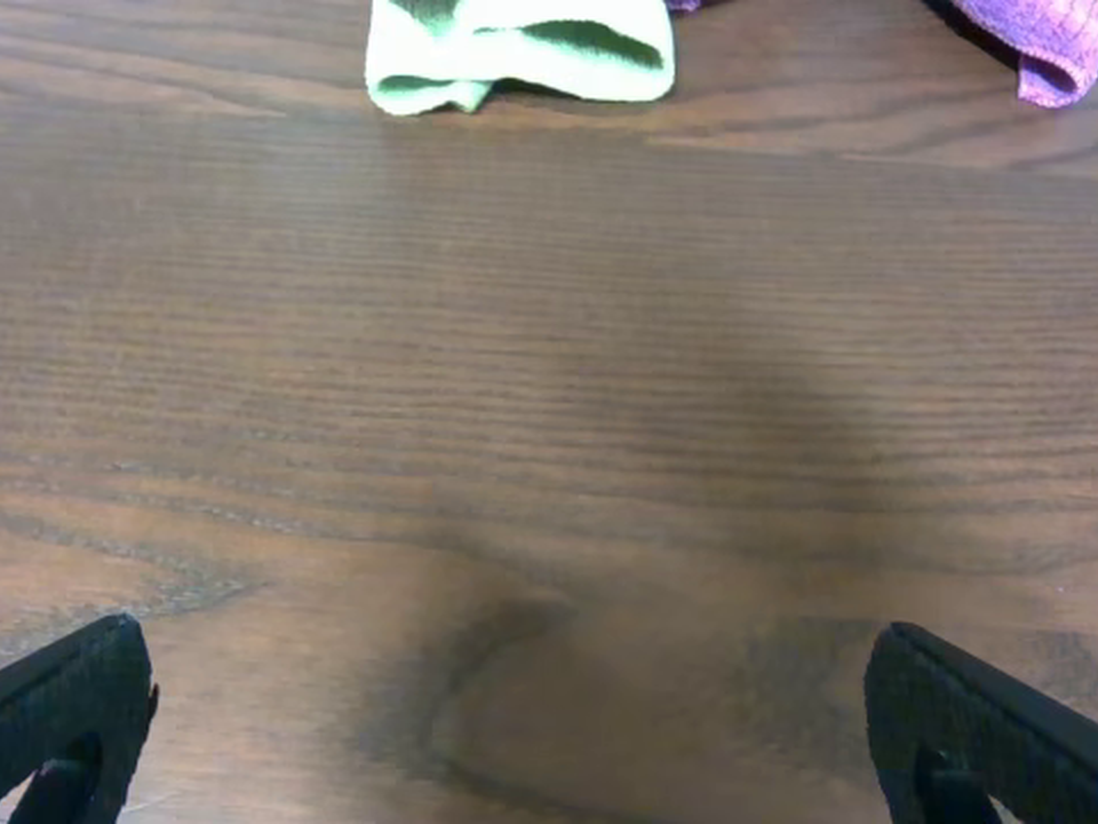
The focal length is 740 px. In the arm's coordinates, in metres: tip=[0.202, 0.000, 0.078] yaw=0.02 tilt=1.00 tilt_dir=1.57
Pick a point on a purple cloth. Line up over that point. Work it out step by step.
Purple cloth: pixel (1057, 33)
Spot straight below the gripper: (483, 770)
Error right in the image ≈ 0.221 m
Error up in the image ≈ 0.262 m
Image right, in the arm's axes = (cos(yaw), sin(yaw)) = (cos(0.02), sin(0.02)) = (1.000, 0.020)
Image up, in the arm's axes = (-sin(yaw), cos(yaw)) = (-0.020, 1.000)
Move = error right × image right + error up × image up = 0.221 × (1.000, 0.020) + 0.262 × (-0.020, 1.000) = (0.216, 0.266) m
Goal = tip + move = (0.202, 0.000) + (0.216, 0.266) = (0.418, 0.266) m
Length of the move = √(0.216² + 0.266²) = 0.343 m
Lined up already (within 0.02 m)? 0.343 ≥ 0.02, so no
